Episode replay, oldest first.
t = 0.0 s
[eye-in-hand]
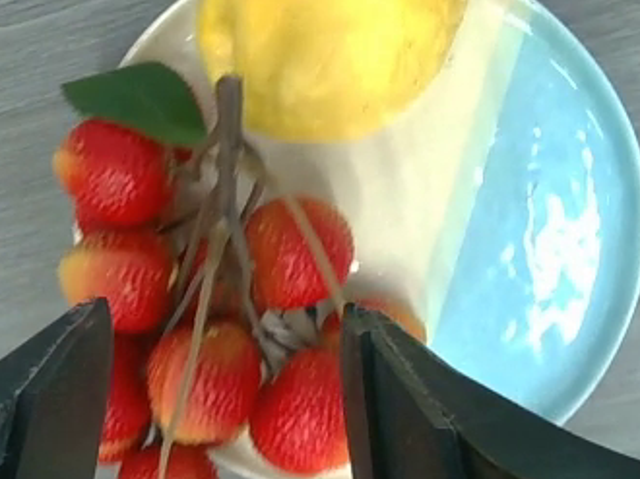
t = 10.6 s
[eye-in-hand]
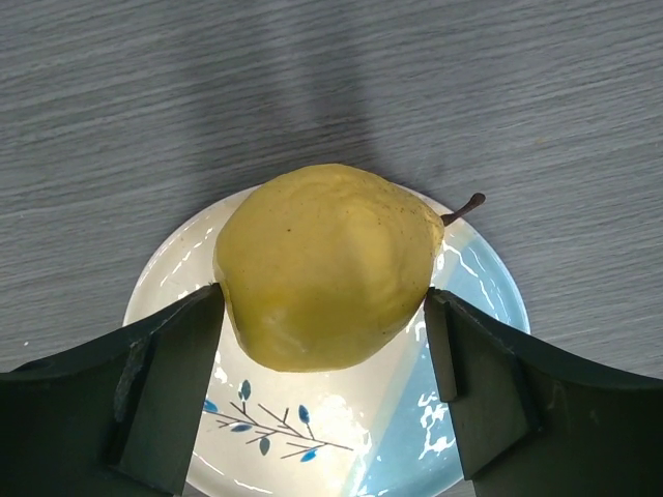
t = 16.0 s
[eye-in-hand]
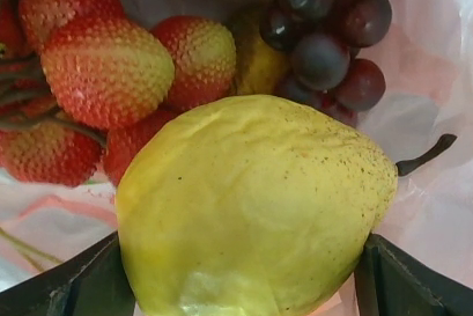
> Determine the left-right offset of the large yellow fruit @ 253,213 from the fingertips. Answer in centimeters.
Right by 0.1 centimeters.
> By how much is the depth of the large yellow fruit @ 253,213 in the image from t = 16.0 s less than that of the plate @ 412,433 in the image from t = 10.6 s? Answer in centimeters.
11.9 centimeters.
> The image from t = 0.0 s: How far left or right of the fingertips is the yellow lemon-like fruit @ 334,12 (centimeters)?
Right by 2.7 centimeters.
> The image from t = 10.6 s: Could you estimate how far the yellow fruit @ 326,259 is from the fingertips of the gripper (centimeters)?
3.0 centimeters.
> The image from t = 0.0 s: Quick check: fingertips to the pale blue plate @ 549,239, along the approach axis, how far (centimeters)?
9.0 centimeters.
